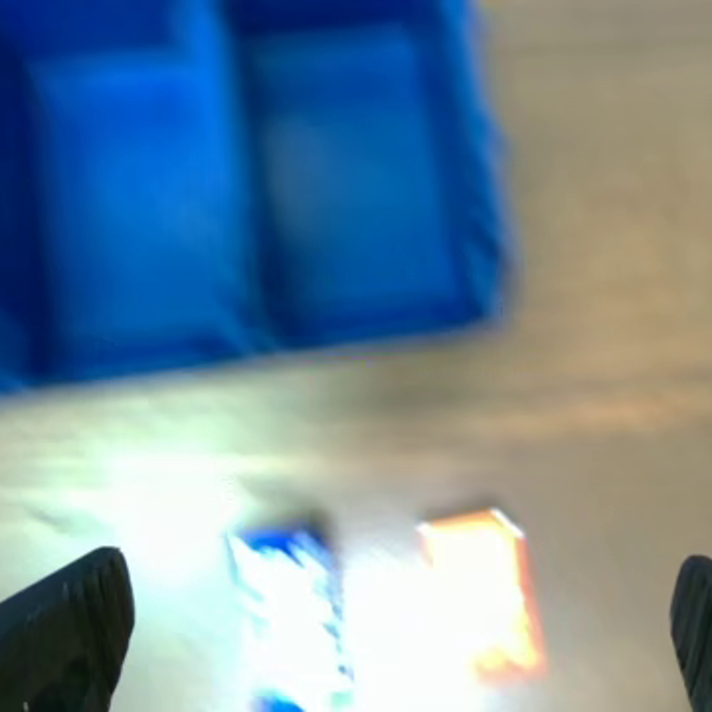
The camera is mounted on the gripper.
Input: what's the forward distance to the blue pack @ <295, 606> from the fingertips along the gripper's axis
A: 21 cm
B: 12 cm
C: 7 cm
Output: B
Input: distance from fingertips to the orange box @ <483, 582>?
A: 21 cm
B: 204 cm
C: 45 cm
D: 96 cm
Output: A
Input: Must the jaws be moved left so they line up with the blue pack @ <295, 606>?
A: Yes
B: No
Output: A
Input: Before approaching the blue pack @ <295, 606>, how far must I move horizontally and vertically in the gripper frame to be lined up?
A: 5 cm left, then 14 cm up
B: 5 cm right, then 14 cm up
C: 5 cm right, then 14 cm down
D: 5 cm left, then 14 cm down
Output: D
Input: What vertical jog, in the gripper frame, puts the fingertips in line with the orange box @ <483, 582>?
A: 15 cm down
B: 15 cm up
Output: A
